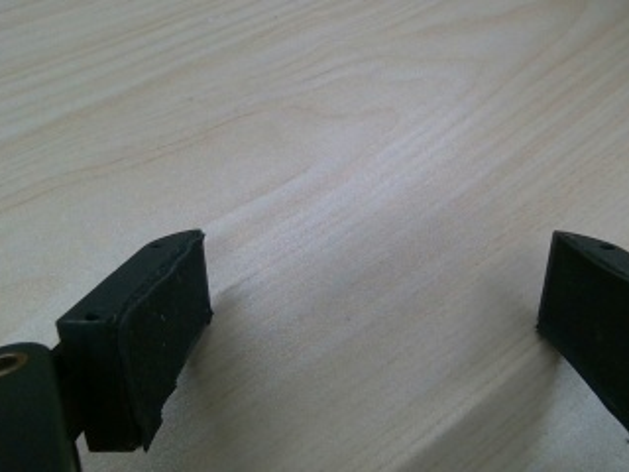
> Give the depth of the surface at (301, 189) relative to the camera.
12.9 centimetres
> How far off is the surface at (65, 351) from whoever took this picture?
6.3 centimetres
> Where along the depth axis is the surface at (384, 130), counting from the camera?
13.8 centimetres
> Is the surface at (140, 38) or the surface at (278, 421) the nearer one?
the surface at (278, 421)
